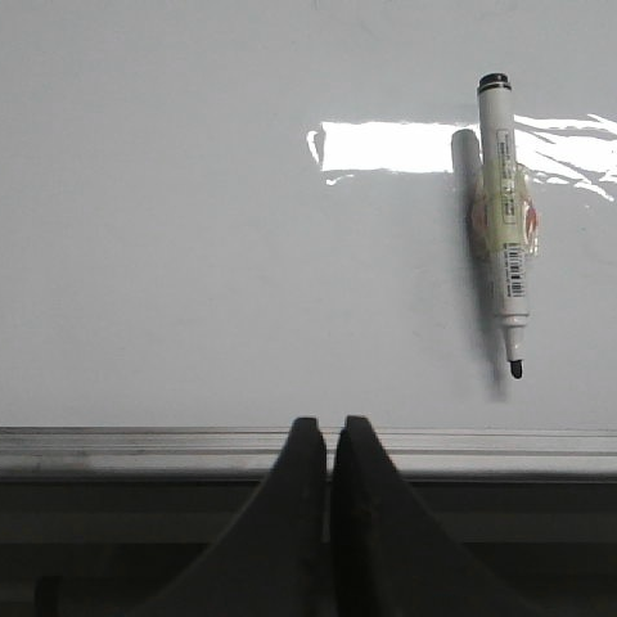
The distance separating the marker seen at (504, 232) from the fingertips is 0.19 m.
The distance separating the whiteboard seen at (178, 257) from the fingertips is 0.19 m.
